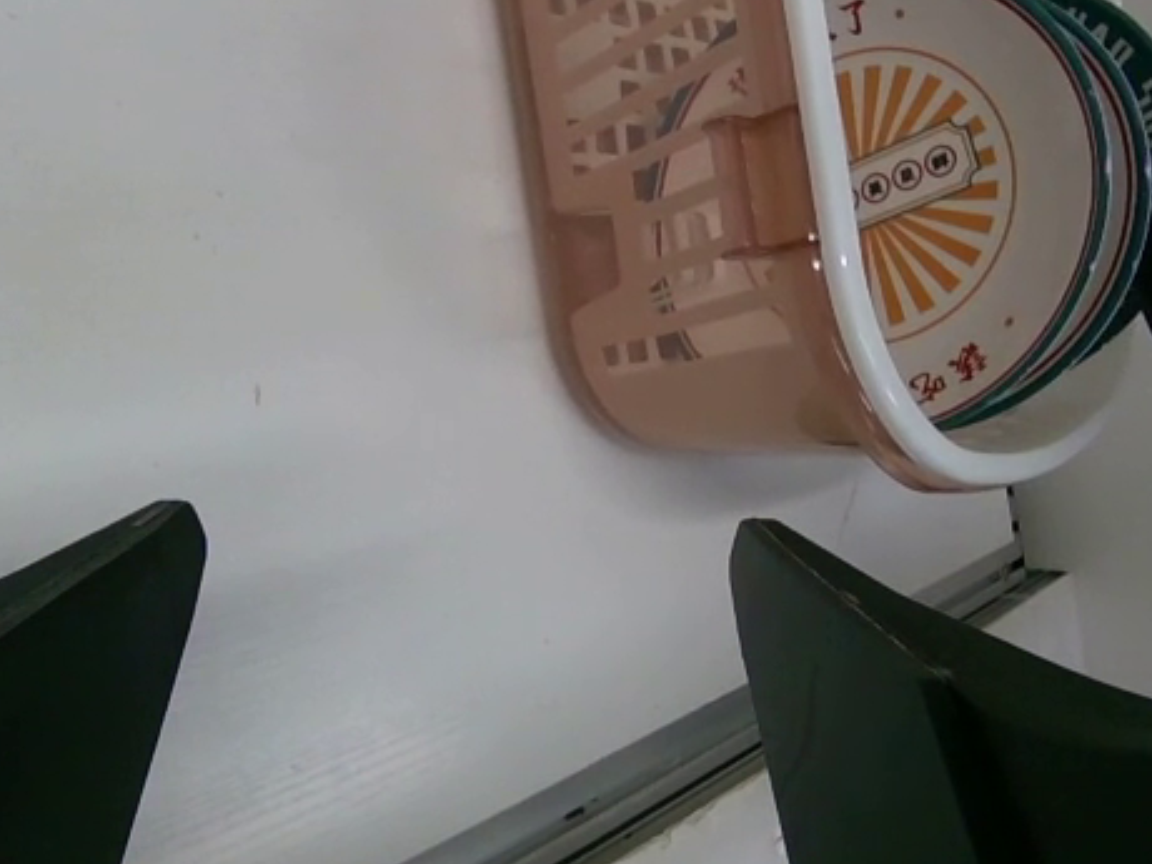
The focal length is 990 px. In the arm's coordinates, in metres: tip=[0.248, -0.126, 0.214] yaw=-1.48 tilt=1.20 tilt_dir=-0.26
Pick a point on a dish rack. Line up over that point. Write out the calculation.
Dish rack: pixel (714, 324)
Spot straight below the gripper: (55, 562)
Error right in the image: about 0.195 m
Error up in the image: about 0.090 m
Image right, in the arm's axes = (cos(yaw), sin(yaw)) = (cos(-1.48), sin(-1.48)) = (0.091, -0.996)
Image up, in the arm's axes = (-sin(yaw), cos(yaw)) = (0.996, 0.091)
Move = error right * image right + error up * image up = 0.195 * (0.091, -0.996) + 0.090 * (0.996, 0.091) = (0.107, -0.186) m
New position = tip + move = (0.248, -0.126) + (0.107, -0.186) = (0.355, -0.312) m
Length of the move = sqrt(0.107^2 + (-0.186)^2) = 0.215 m
Lined up before moving (within 0.02 m)? 0.215 >= 0.02, so no
